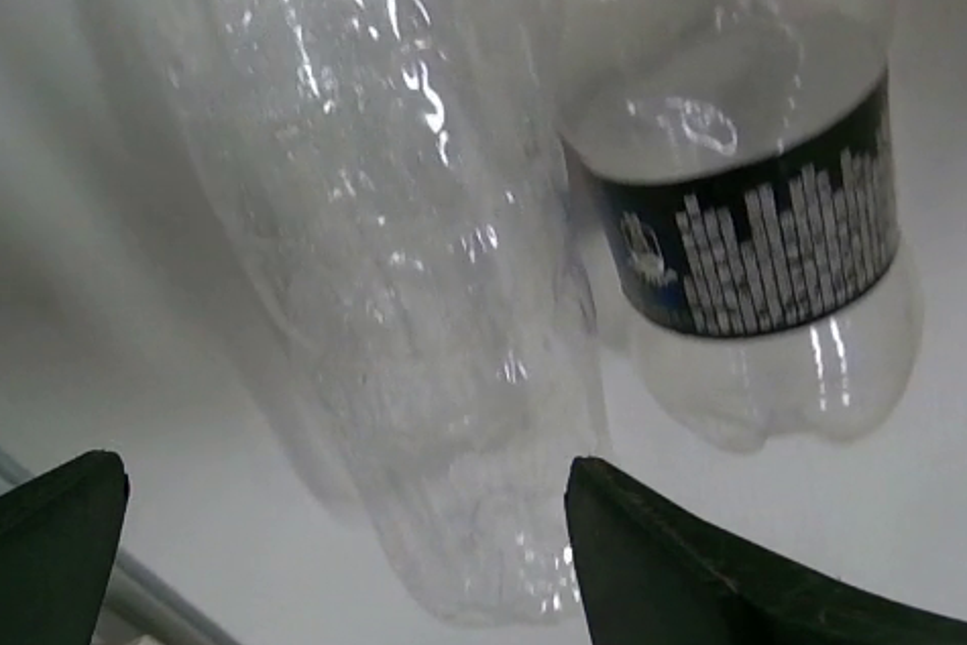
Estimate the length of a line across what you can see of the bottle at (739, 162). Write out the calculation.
Actual size ≈ 5.3 cm
Edges: (585, 174), (889, 152)
Apparent size = √((889 - 585)² + (174 - 152)²) = 305 px
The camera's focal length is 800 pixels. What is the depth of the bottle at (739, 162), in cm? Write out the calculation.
Depth = focal length × actual size / apparent size = 800 × 5.3 / 305 = 13.9 cm
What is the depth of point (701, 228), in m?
0.147
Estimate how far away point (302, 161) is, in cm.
17.3
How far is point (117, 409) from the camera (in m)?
0.199
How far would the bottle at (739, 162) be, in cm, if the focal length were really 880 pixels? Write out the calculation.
Depth = focal length × actual size / apparent size = 880 × 5.3 / 305 = 15.3 cm
